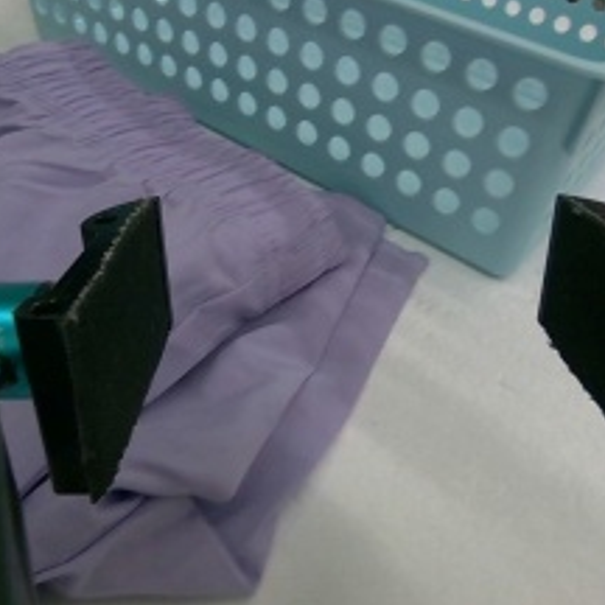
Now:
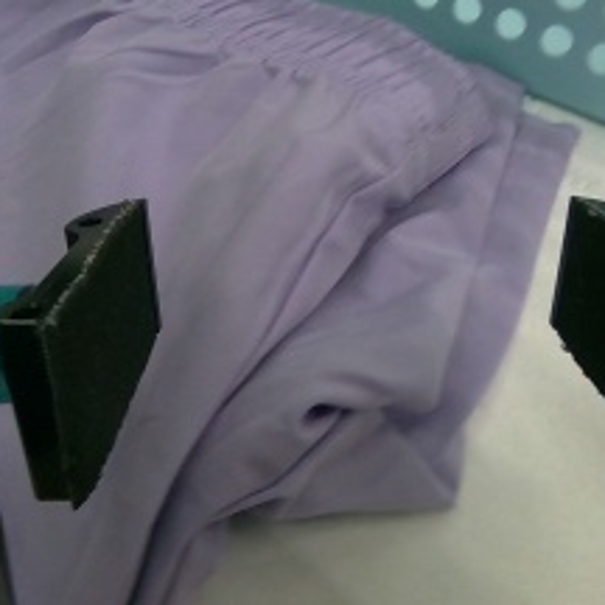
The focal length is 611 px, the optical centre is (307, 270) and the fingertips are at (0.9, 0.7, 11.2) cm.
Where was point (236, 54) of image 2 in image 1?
[122, 173]
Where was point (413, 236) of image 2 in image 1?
[259, 344]
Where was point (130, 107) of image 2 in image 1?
[15, 213]
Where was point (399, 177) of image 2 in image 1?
[247, 291]
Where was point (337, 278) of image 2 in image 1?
[176, 378]
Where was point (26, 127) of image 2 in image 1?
out of view
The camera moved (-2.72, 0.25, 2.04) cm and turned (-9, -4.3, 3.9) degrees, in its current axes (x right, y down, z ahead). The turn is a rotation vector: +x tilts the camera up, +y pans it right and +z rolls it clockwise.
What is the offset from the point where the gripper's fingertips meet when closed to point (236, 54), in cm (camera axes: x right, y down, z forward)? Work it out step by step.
Match in image 1: (122, 173)
Lens distortion: small
Corrected for the turn = (122, 173) rotated by (9, 4.3, -3.9) degrees = (156, 86)
Parallax in x = 156 - 236 = -80 px
Pixels from centre = 156 - 307 = -151 px
Depth = (focal length * move right - pixels from centre * move ahead) / parallax = (611 * (-2.72) - (-151) * 2.04) / (-80) = (-1661.92 - (-308.04)) / (-80) = -1353.88 / (-80) = 16.9 cm
Right of the camera = (x - centre x) * depth / focal length = (236 - 307) * 16.9 / 611 = -2.0 cm
Down from the camera = (y - centre y) * depth / focal length = (54 - 270) * 16.9 / 611 = -6.0 cm
Offset = (right, down, depth) - fingertips = (-2.0, -6.0, 16.9) - (0.9, 0.7, 11.2) = (-2.9, -6.7, 5.7) cm
Would closing now pinch that exact spot? no
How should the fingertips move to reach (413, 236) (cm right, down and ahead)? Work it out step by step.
Match in image 1: (259, 344)
Lens distortion: small
Corrected for the turn = (259, 344) rotated by (9, 4.3, -3.9) degrees = (307, 249)
Parallax in x = 307 - 413 = -106 px
Pixels from centre = 307 - 307 = 0 px
Depth = (focal length * move right - pixels from centre * move ahead) / parallax = (611 * (-2.72) - 0 * 2.04) / (-106) = (-1661.92 - 0) / (-106) = -1661.92 / (-106) = 15.7 cm
Right of the camera = (x - centre x) * depth / focal length = (413 - 307) * 15.7 / 611 = 2.7 cm
Down from the camera = (y - centre y) * depth / focal length = (236 - 270) * 15.7 / 611 = -0.9 cm
Offset = (right, down, depth) - fingertips = (2.7, -0.9, 15.7) - (0.9, 0.7, 11.2) = (1.8, -1.6, 4.5) cm
Would closing now pinch that exact spot? no
